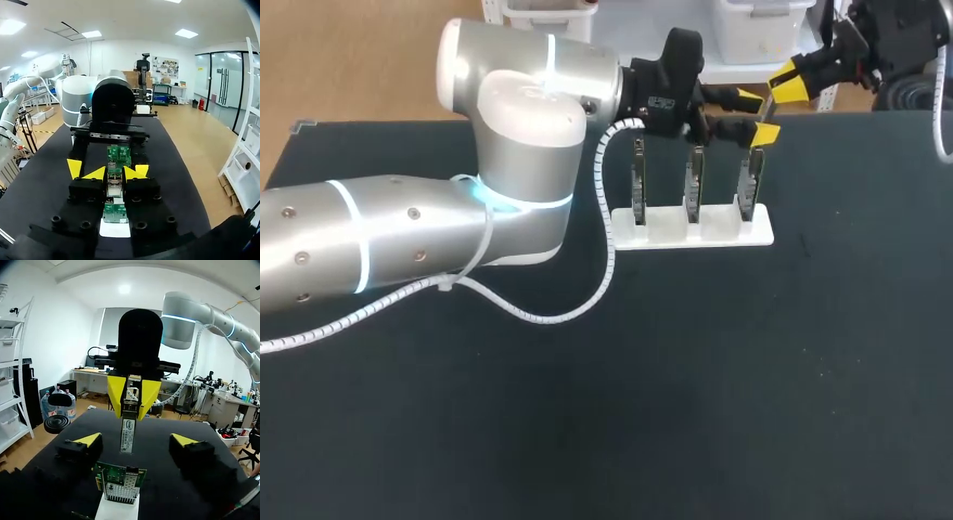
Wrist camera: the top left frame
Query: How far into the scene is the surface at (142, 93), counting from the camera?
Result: 2.52 m.
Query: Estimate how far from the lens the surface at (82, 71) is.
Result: 3.78 m.
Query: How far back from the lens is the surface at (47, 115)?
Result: 2.81 m.
